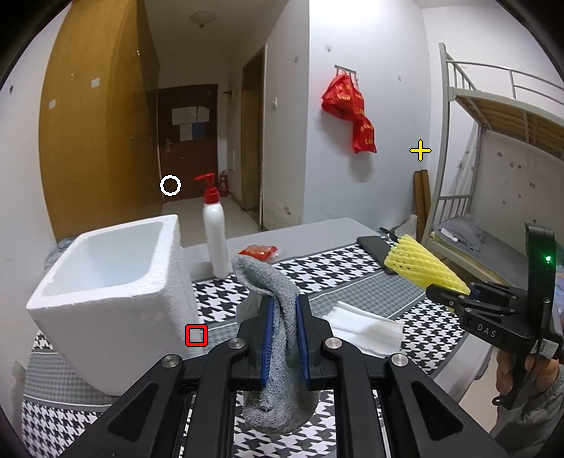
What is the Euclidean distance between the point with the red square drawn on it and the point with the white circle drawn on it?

Approximately 379.0 centimeters.

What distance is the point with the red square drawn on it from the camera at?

Approximately 23.5 centimeters.

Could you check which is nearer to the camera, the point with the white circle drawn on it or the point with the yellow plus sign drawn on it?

The point with the yellow plus sign drawn on it.

